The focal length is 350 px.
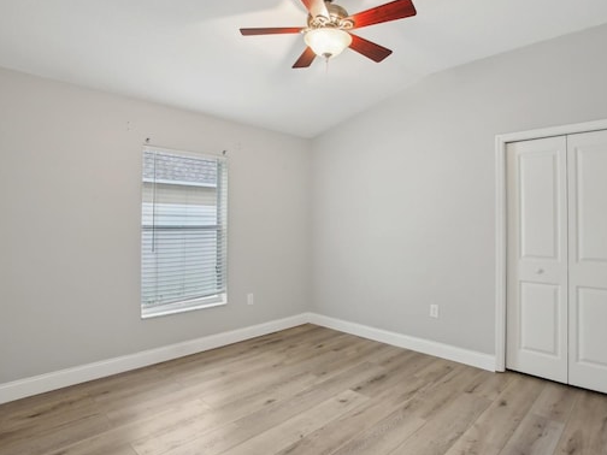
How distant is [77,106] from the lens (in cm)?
292

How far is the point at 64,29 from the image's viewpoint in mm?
2342

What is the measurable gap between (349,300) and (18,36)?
3.86 meters

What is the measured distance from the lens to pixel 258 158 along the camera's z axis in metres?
4.23

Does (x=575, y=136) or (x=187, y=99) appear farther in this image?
(x=187, y=99)

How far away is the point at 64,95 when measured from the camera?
2.86 metres

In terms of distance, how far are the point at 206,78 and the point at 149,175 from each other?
1044 millimetres

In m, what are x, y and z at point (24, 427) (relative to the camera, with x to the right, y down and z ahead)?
(-1.81, 1.31, 2.24)

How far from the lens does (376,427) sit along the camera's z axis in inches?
89.0

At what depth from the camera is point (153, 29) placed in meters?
2.45

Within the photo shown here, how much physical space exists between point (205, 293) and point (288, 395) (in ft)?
5.04

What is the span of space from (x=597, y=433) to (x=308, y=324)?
305cm

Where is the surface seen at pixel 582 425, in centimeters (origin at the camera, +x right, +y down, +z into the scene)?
(183, 130, 229)

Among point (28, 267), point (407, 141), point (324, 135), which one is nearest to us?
point (28, 267)

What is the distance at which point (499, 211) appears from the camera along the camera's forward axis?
3.17 metres

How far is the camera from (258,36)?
271cm

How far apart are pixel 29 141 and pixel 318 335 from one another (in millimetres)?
3381

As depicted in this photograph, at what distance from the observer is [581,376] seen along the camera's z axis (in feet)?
9.21

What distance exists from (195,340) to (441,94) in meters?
3.54

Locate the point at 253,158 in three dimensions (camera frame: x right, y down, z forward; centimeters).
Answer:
(-60, -82, 418)

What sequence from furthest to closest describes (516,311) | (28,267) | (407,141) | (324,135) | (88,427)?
(324,135)
(407,141)
(516,311)
(28,267)
(88,427)

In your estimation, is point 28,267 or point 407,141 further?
point 407,141
